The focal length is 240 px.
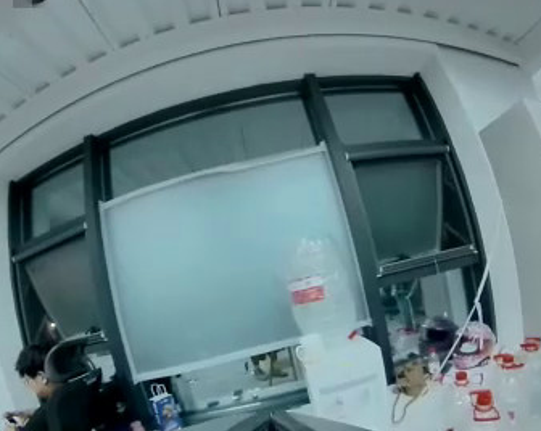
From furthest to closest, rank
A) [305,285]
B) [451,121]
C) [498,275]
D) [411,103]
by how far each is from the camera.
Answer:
[411,103]
[451,121]
[498,275]
[305,285]

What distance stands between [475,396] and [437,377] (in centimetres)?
35.4

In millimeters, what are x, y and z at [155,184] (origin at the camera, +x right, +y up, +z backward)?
(-759, 235, -1600)

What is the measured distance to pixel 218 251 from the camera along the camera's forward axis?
1.473 m

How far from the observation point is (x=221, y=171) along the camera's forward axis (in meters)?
1.615

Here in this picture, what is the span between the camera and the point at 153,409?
1036 mm

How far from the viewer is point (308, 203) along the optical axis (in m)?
1.564

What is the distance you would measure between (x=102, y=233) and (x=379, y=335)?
1898 mm

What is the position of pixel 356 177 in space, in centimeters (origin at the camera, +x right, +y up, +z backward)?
(56.7, 26.8, -162.7)

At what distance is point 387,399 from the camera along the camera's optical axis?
70.0cm

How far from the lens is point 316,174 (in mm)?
1620

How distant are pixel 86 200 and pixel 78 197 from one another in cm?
32.2

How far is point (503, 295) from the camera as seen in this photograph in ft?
3.810

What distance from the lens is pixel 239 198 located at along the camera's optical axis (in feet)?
5.139

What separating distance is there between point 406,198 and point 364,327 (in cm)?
95.5

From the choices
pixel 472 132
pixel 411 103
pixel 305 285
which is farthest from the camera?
pixel 411 103

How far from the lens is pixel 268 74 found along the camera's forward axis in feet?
5.530

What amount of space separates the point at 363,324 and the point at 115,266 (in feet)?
5.377

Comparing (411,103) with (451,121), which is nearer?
(451,121)

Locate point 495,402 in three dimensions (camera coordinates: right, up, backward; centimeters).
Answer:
(96.8, -70.2, -58.2)

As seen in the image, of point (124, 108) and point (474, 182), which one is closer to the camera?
point (474, 182)

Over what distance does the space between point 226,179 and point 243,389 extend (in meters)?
1.430

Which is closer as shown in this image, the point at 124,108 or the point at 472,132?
the point at 472,132
